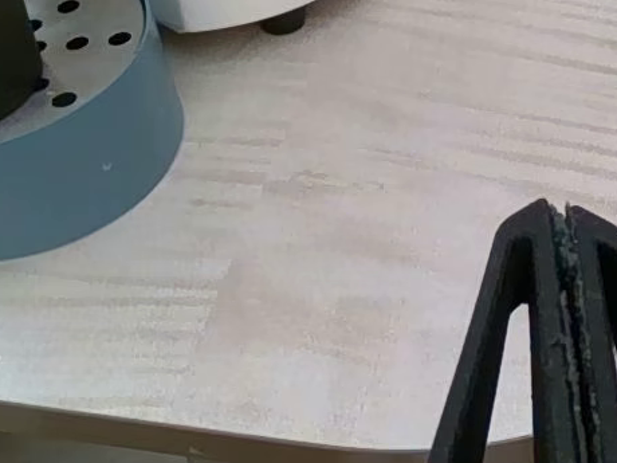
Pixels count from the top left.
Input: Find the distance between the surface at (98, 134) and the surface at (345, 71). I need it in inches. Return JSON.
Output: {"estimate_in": 4.5}
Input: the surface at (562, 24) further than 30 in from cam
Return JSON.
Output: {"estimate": false}
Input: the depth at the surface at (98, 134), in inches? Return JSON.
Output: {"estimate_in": 12.4}
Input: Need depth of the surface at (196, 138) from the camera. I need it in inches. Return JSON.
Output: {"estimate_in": 14.3}
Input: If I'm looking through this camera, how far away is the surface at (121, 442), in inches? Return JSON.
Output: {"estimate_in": 11.4}
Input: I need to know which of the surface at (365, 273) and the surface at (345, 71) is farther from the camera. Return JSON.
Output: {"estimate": "surface at (345, 71)"}
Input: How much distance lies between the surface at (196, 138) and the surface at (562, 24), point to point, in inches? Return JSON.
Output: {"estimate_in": 6.7}
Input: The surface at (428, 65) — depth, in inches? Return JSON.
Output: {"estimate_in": 14.9}
